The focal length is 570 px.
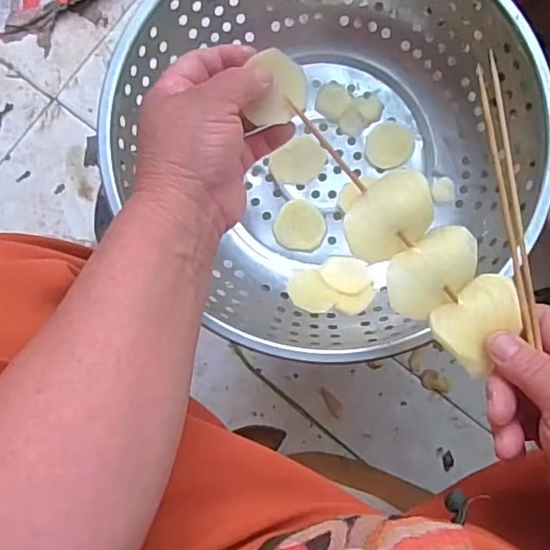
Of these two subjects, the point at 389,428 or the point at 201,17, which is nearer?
the point at 201,17

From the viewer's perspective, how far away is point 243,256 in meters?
0.495

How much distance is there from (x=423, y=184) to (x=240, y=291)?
198 millimetres

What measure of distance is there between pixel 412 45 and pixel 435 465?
1.575 feet

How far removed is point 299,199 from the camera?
1.670ft

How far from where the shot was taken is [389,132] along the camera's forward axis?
1.655 ft

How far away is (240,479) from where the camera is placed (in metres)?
0.361

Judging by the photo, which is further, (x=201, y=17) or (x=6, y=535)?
(x=201, y=17)

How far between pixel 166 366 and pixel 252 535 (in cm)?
13.0

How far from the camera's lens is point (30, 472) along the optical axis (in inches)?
9.24

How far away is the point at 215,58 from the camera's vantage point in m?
0.356

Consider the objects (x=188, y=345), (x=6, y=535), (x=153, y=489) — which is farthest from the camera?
(x=188, y=345)

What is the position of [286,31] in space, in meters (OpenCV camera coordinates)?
(0.010, -0.218, 0.500)

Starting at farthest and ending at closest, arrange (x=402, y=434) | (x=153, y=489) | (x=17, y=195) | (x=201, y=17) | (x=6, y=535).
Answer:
(x=17, y=195)
(x=402, y=434)
(x=201, y=17)
(x=153, y=489)
(x=6, y=535)

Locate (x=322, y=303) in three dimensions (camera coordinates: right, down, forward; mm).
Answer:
(40, 24, 480)

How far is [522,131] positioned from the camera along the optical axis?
1.441 feet

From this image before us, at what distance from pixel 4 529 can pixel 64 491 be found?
0.024m

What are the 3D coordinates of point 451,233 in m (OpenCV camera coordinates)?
(0.105, -0.025, 0.333)

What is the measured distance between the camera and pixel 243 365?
2.368ft

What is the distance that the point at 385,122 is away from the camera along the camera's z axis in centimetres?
50.5

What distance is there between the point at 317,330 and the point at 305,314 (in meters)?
0.026

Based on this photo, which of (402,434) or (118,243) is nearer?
(118,243)

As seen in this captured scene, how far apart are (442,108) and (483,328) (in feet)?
0.817
